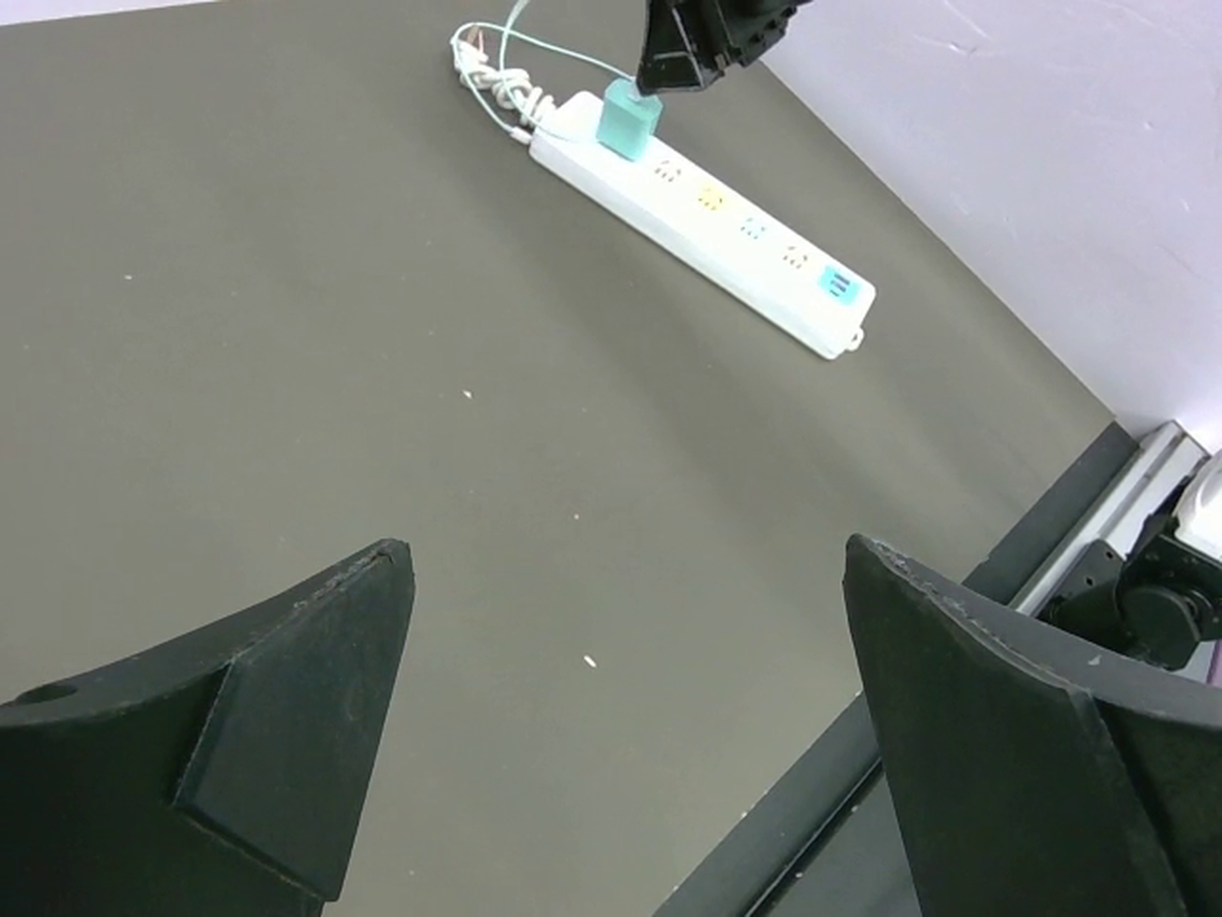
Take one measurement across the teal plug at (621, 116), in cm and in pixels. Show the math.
Physical size ≈ 4.3 cm
Endpoints: (604, 107), (653, 132)
Size in pixels = √((653 − 604)² + (132 − 107)²) = 55 px
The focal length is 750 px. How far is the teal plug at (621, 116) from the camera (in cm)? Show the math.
Depth = focal length × physical size / size in pixels = 750 × 4.3 / 55 = 58.6 cm
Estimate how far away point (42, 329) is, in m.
0.418
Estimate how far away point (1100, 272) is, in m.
0.699
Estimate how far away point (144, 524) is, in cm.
38.6
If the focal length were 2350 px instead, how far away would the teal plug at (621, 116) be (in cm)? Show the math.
Depth = focal length × physical size / size in pixels = 2350 × 4.3 / 55 = 183.7 cm
